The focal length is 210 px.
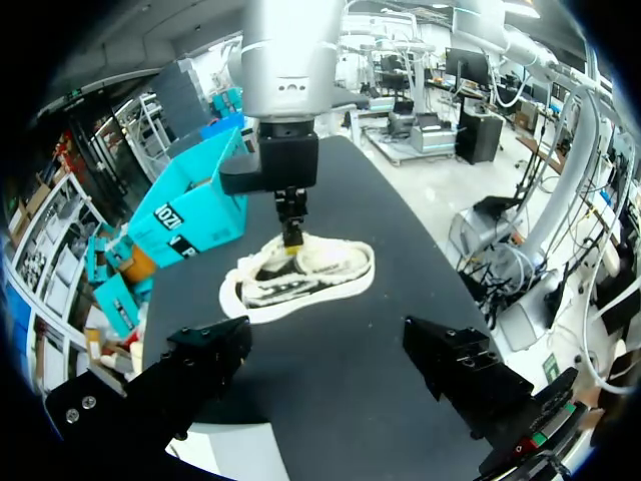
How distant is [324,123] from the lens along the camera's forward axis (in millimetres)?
2929

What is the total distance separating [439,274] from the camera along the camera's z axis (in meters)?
0.323

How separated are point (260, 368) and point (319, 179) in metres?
0.466

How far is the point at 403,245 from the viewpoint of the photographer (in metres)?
0.374

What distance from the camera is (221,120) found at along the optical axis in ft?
3.905

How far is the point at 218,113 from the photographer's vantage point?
4.833 ft

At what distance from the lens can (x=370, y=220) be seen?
0.425 meters

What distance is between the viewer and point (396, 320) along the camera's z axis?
292 millimetres

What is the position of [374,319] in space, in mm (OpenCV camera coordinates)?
(72, 109, 300)

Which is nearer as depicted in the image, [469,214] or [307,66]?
[307,66]

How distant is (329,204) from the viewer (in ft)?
1.569

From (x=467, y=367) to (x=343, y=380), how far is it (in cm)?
24.6

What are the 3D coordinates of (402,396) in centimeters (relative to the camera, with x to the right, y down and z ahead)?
(10.2, 20.2, 21.9)

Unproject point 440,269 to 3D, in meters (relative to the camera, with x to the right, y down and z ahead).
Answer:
(0.197, 0.039, 0.328)

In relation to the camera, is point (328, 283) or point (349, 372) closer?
point (349, 372)

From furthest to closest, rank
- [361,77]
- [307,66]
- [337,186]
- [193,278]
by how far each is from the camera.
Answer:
[361,77]
[337,186]
[193,278]
[307,66]

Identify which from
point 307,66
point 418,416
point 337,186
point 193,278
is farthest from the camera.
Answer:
point 337,186

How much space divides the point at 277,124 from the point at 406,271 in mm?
292

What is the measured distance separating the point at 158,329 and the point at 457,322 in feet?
1.929

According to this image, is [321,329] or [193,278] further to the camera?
[193,278]

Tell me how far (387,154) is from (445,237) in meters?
1.058

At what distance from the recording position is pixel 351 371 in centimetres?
25.7

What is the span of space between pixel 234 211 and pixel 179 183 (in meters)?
0.393
